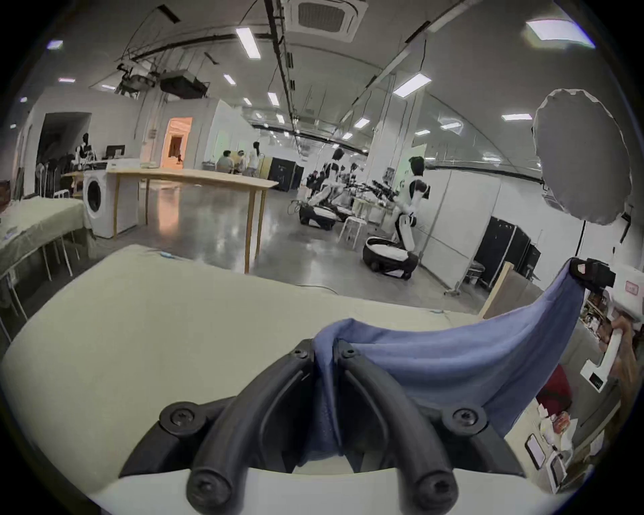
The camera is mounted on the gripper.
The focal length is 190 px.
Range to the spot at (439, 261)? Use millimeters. The depth is 2662 mm.
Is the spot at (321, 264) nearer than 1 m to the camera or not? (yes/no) No.
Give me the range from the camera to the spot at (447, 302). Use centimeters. It's roughly 204.5 cm from the lens.
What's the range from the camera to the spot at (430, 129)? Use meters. The spot at (430, 129) sits about 5.870 m away.
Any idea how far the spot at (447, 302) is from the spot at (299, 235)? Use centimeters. 234.4 cm
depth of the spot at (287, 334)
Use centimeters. That's 49.9 cm.
